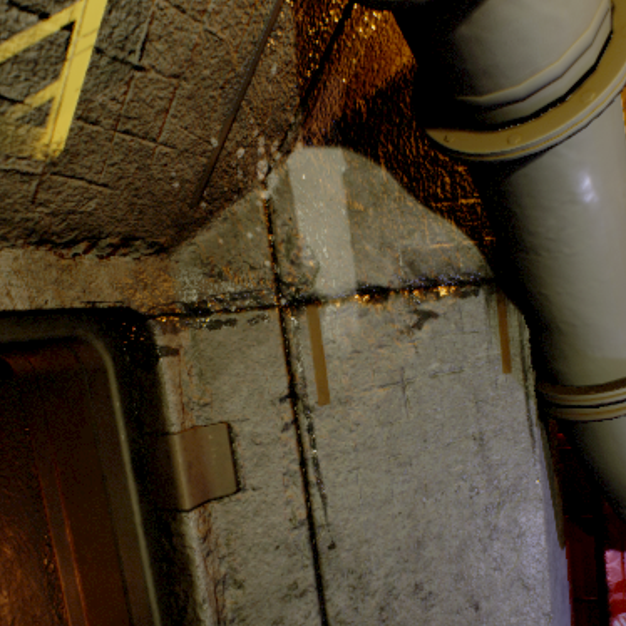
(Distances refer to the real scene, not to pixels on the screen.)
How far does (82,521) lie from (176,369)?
1.62ft

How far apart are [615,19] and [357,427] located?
1.06 metres

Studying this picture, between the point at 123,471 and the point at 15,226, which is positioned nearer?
the point at 15,226

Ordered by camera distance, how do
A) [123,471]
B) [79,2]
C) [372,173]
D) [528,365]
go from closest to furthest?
[79,2], [123,471], [372,173], [528,365]

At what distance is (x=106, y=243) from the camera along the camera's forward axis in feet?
3.77

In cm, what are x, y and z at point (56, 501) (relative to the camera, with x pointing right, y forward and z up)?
(-69, 139, -51)

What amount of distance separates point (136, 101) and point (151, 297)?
41cm

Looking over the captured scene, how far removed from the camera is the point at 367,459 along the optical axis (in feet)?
4.87

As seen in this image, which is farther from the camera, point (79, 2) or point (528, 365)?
point (528, 365)

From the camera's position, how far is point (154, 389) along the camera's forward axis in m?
1.26

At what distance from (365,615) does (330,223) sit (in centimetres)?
112

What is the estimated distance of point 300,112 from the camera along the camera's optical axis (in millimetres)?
1395

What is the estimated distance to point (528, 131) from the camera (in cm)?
114

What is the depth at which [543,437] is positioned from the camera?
1.86 metres

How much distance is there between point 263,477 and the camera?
1362 mm

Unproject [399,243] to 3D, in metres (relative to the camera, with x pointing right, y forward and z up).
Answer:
(0.25, 1.58, 0.19)

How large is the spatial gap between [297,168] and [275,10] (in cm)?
38

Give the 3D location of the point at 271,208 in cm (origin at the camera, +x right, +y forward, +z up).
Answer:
(-10, 144, 26)

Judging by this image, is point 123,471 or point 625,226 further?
point 625,226

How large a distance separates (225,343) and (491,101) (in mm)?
787

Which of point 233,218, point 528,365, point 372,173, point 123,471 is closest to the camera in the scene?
point 123,471

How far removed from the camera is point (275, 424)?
1388mm

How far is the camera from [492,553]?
164 centimetres
